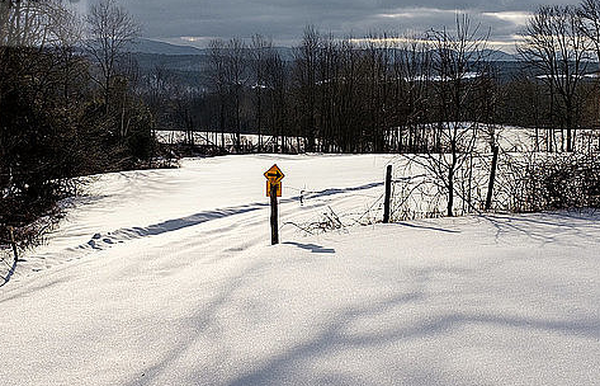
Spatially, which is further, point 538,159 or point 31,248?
point 538,159

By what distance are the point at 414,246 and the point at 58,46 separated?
14.5 m

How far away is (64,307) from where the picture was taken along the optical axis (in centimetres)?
569

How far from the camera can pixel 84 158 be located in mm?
18746

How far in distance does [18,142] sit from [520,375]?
16.2 metres

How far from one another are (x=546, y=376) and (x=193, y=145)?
47.6m

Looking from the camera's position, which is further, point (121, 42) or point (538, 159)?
point (121, 42)

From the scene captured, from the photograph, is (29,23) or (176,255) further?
(29,23)

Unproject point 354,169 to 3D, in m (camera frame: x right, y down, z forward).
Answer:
(2.27, -0.98, 25.48)

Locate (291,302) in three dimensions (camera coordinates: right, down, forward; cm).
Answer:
(-8, 97, 536)

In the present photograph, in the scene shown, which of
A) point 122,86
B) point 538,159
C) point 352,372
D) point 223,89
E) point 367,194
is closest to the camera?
point 352,372

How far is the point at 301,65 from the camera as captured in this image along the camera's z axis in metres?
56.0

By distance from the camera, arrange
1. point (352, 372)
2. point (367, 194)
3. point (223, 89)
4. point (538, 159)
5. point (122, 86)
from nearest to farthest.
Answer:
1. point (352, 372)
2. point (538, 159)
3. point (367, 194)
4. point (122, 86)
5. point (223, 89)

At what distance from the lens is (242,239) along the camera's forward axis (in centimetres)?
954

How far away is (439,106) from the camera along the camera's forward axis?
11.3 m

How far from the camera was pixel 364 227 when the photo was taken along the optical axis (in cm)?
948

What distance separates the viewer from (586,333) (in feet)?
14.7

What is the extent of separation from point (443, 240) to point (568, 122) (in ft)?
107

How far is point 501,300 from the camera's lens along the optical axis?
5251 millimetres

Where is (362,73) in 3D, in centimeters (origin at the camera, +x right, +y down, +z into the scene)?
(559, -1083, 5520)

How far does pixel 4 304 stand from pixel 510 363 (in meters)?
4.95

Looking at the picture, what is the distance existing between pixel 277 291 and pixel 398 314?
1.30 meters
